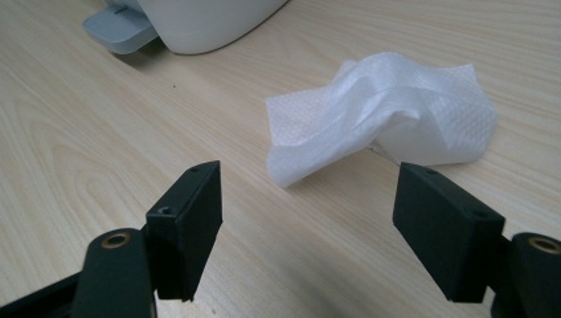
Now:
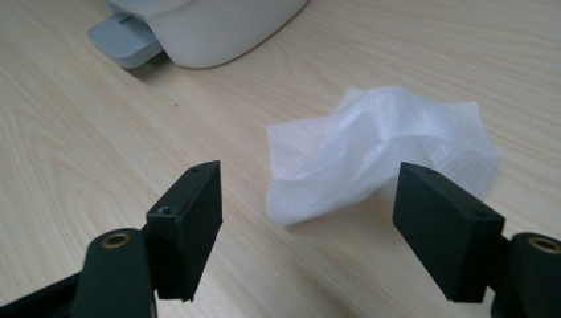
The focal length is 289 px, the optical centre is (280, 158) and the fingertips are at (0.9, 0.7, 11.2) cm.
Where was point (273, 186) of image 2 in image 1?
[273, 150]
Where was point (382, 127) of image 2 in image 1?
[379, 87]
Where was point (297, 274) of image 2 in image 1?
[301, 233]
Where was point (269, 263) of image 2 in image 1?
[272, 224]
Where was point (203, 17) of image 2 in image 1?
out of view
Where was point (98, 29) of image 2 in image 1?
[93, 20]
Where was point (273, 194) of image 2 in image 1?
[274, 156]
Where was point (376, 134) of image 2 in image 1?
[374, 92]
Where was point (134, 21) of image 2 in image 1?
[129, 11]
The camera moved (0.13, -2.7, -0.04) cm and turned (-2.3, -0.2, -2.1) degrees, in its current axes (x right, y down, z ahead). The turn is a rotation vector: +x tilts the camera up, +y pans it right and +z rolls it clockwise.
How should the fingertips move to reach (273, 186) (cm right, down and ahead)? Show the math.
In image 1: (273, 150)
Lens distortion: small
Without the rotation = (273, 150) rotated by (2.3, 0.2, 2.1) degrees = (275, 138)
Disparity in y = 138 - 186 = -48 px
Pixels from centre = 138 - 158 = -20 px
Depth = (focal length × move down - pixels from centre × move ahead) / disparity = (289 × (-2.7) - (-20) × (-0.04)) / (-48) = (-780.3 - 0.8) / (-48) = -781.1 / (-48) = 16.3 cm
Right of the camera = (x - centre x) × depth / focal length = (273 - 280) × 16.3 / 289 = -0.4 cm
Down from the camera = (y - centre y) × depth / focal length = (186 - 158) × 16.3 / 289 = 1.6 cm
Offset = (right, down, depth) - fingertips = (-0.4, 1.6, 16.3) - (0.9, 0.7, 11.2) = (-1.3, 0.9, 5.1) cm
Between the fingers? no
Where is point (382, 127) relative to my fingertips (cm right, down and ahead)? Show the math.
In image 1: (379, 87)
Lens distortion: small
Without the rotation = (379, 87) rotated by (2.3, 0.2, 2.1) degrees = (384, 78)
Disparity in y = 78 - 127 = -49 px
Pixels from centre = 78 - 158 = -80 px
Depth = (focal length × move down - pixels from centre × move ahead) / disparity = (289 × (-2.7) - (-80) × (-0.04)) / (-49) = (-780.3 - 3.2) / (-49) = -783.5 / (-49) = 16.0 cm
Right of the camera = (x - centre x) × depth / focal length = (382 - 280) × 16.0 / 289 = 5.6 cm
Down from the camera = (y - centre y) × depth / focal length = (127 - 158) × 16.0 / 289 = -1.7 cm
Offset = (right, down, depth) - fingertips = (5.6, -1.7, 16.0) - (0.9, 0.7, 11.2) = (4.7, -2.4, 4.8) cm
Between the fingers? no
